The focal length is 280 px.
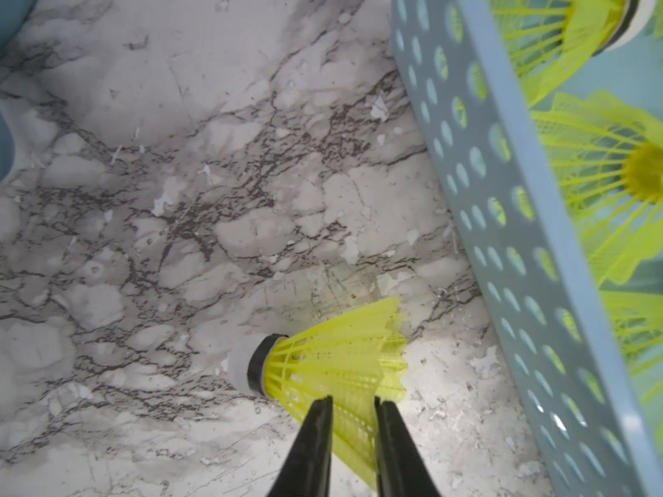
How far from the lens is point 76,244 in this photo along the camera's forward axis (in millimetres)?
159

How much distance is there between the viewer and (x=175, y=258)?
0.152 metres

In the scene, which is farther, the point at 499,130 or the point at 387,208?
the point at 387,208

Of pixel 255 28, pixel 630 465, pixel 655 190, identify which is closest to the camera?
pixel 630 465

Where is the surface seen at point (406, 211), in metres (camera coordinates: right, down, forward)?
(0.037, -0.017, 0.136)

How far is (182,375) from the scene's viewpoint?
151mm

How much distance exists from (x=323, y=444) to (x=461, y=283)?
9.4 cm

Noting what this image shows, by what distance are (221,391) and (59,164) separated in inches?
5.63

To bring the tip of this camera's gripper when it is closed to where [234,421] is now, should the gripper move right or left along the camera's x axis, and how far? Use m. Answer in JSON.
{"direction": "left", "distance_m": 0.057}

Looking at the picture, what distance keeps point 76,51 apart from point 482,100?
0.204m

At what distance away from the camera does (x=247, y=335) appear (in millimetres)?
144

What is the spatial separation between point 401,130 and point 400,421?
4.61 inches

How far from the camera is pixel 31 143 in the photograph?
0.162 m

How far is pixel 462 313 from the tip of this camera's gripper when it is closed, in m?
0.073

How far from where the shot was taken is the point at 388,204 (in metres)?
0.137

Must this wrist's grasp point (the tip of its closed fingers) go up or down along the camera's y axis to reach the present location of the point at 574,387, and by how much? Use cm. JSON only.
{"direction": "up", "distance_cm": 1.7}

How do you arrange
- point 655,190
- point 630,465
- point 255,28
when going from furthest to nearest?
point 255,28, point 655,190, point 630,465

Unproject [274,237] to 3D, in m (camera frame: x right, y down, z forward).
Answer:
(-0.029, -0.005, 0.145)

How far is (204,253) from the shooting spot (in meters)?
0.150

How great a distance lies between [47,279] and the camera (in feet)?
0.530

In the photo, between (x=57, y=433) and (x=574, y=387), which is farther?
(x=57, y=433)

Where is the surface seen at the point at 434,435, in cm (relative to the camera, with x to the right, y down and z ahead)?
(5.2, 8.7, 13.4)

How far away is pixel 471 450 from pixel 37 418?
0.764ft

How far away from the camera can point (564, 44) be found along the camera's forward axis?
0.106 meters

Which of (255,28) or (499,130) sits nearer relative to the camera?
(499,130)

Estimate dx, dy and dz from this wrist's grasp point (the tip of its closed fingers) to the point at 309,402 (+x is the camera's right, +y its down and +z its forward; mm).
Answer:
(-14, -1, 3)

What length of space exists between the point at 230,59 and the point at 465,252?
0.149 m
